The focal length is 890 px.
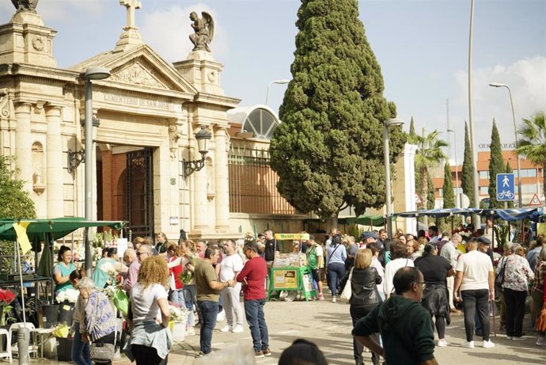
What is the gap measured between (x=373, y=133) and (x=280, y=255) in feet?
35.2

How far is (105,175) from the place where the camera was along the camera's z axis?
32.9 metres

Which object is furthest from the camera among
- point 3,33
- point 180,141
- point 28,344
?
point 180,141

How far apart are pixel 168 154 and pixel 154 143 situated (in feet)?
1.91

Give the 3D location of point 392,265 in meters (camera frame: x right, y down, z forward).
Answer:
(1.68, 1.17, 12.50)

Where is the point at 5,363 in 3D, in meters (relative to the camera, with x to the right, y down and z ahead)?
(-3.89, 2.63, 12.95)

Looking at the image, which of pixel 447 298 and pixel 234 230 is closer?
pixel 447 298

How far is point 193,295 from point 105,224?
2607 millimetres

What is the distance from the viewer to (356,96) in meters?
31.8

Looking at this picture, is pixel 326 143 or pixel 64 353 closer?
pixel 64 353

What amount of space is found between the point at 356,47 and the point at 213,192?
26.5 feet

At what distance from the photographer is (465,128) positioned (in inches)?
3017

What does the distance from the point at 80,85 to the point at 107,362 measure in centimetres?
1543

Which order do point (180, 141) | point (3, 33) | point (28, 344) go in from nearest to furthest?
point (28, 344), point (3, 33), point (180, 141)

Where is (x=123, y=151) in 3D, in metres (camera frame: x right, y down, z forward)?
(-5.47, -1.13, 32.59)

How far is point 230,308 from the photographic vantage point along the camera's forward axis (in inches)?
634

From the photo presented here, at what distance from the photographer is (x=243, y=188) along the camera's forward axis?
31656 millimetres

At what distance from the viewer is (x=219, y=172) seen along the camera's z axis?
28.6 m

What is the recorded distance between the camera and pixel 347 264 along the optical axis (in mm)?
22484

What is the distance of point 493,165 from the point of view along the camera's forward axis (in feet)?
215

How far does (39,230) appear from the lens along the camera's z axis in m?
15.6

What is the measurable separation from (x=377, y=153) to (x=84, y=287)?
2317 cm

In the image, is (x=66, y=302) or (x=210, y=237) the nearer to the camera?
(x=66, y=302)
